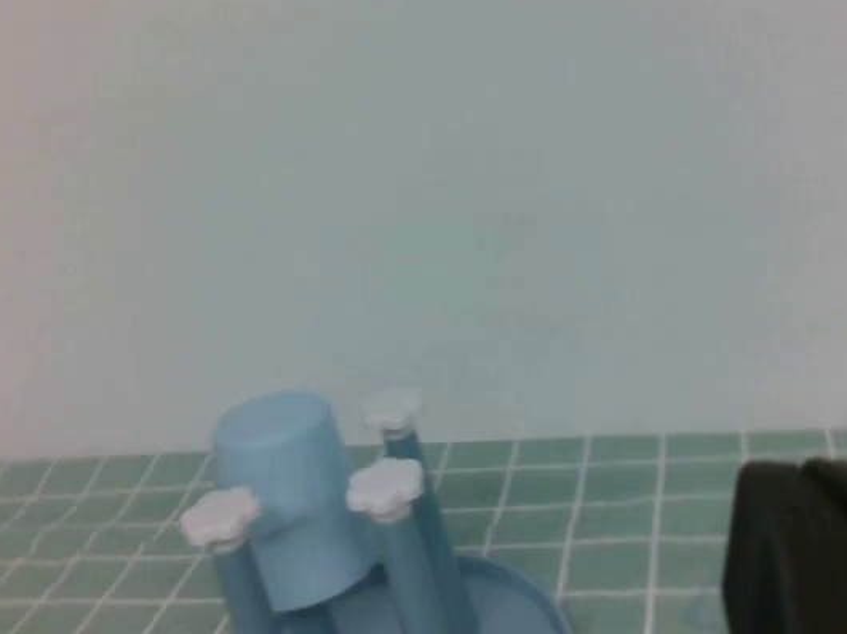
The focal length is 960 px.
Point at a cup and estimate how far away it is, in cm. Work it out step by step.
Position in the image: (291, 499)
Edge pixels: (256, 400), (331, 598)
Span in the image = √((331 − 256)² + (598 − 400)²) = 212 px
Real span ≈ 8.4 cm
Distance = focal length × real span / span in the image = 960 × 8.4 / 212 = 38.0 cm
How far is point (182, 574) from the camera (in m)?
0.56
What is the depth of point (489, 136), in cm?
51.0
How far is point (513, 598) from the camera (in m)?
0.47
